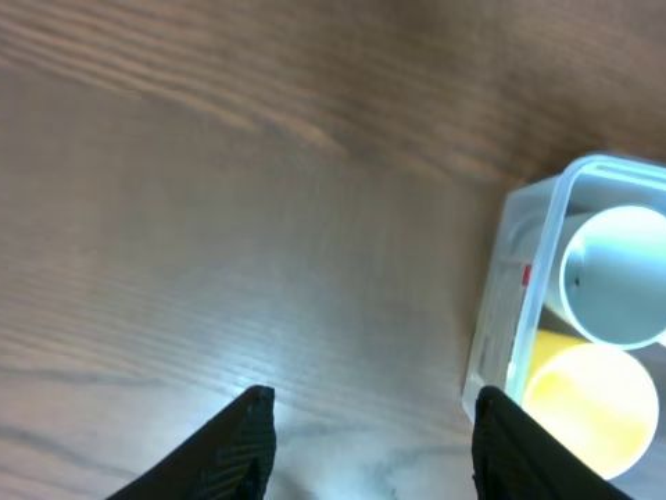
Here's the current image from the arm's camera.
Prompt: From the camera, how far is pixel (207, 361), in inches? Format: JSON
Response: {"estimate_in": 12.3}

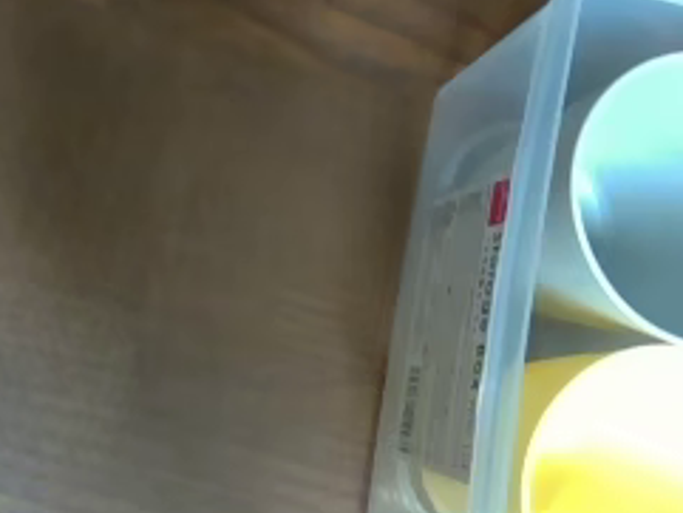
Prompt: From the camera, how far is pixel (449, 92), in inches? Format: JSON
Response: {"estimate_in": 12.6}

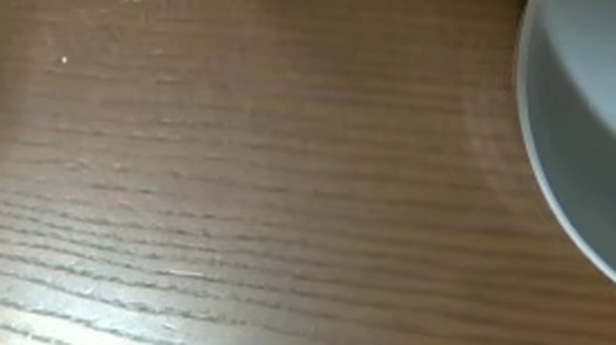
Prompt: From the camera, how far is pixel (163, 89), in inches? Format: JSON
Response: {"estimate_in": 8.3}

